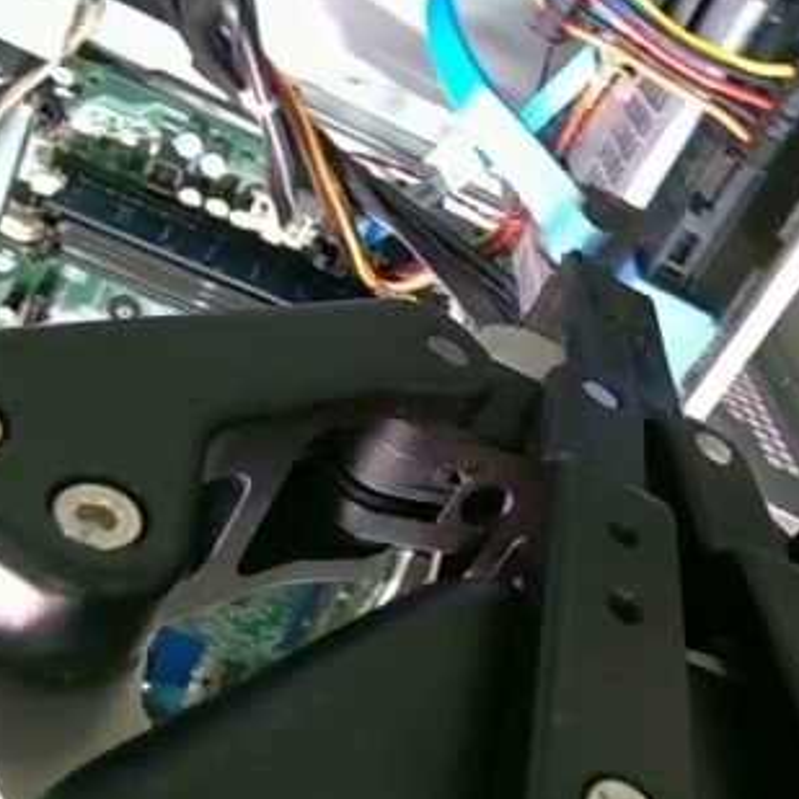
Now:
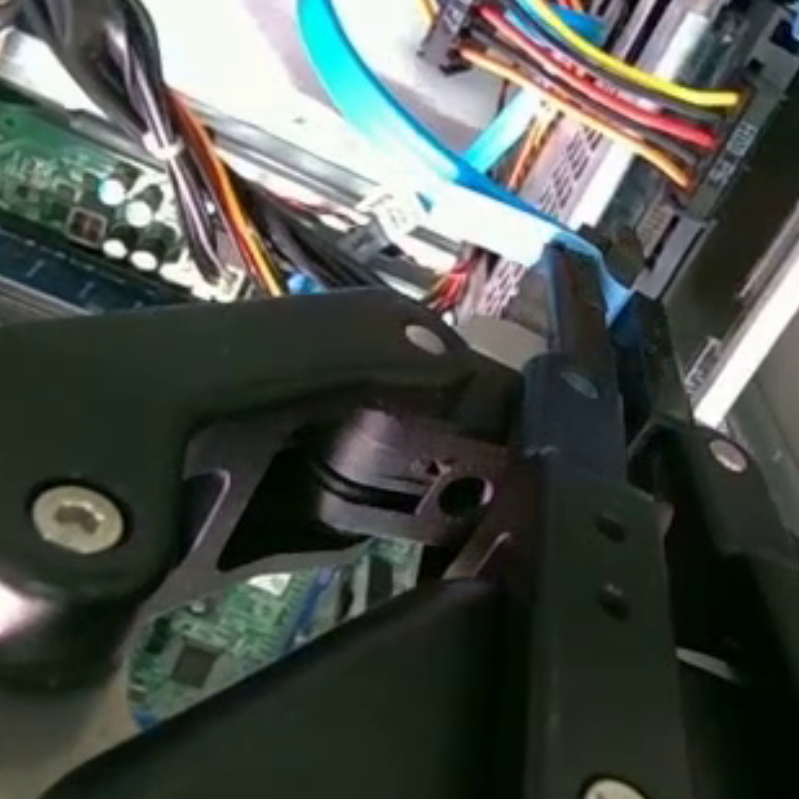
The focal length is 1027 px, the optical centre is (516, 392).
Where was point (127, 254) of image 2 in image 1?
[202, 202]
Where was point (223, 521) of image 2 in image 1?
on the gripper
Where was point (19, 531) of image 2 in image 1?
on the gripper
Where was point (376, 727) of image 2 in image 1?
on the gripper
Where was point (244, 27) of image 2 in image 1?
out of view
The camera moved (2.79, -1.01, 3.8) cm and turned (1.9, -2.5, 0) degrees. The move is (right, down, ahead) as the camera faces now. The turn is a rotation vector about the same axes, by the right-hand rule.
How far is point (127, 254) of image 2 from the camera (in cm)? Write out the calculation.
Same point in image 1: (202, 202)
Lens distortion: small
Without the rotation = (202, 202) rotated by (-1.9, 2.5, 0) degrees = (252, 239)
Parallax in x = 252 − 127 = 125 px
Pixels from centre = 252 − 516 = -264 px
Depth = (focal length × move right − pixels from centre × move ahead) / parallax = (1027 × 2.79 − (-264) × 3.8) / 125 = (2865.33 − (-1003.2)) / 125 = 3868.53 / 125 = 30.9 cm
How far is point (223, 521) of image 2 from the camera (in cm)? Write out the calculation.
Same point in image 1: it moves with the camera, so can't triangulate
Depth by eye ≈ 9.6 cm
